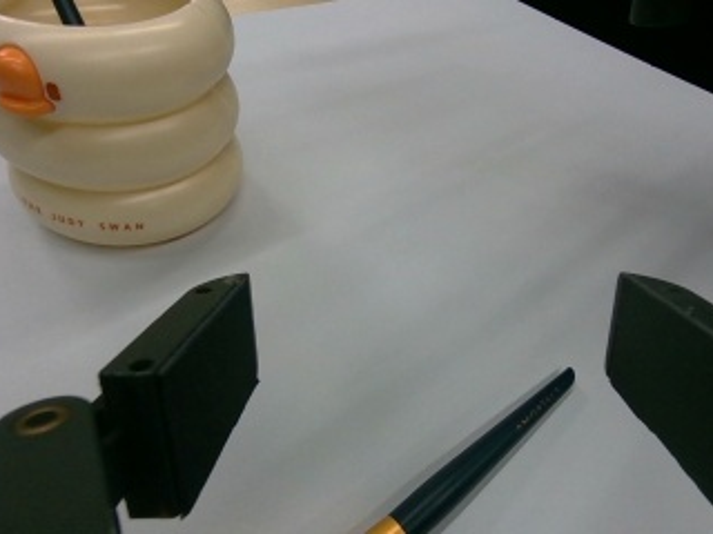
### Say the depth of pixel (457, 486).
16.7 centimetres

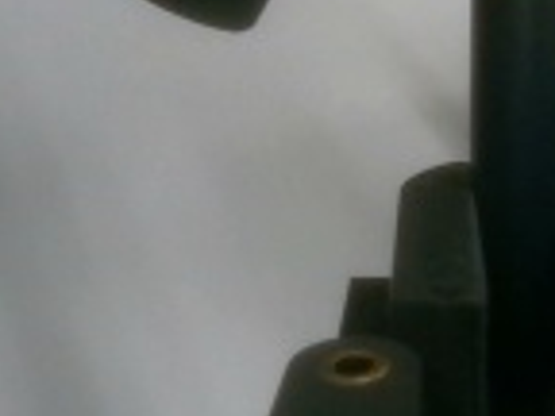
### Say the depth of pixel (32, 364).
24.0 centimetres

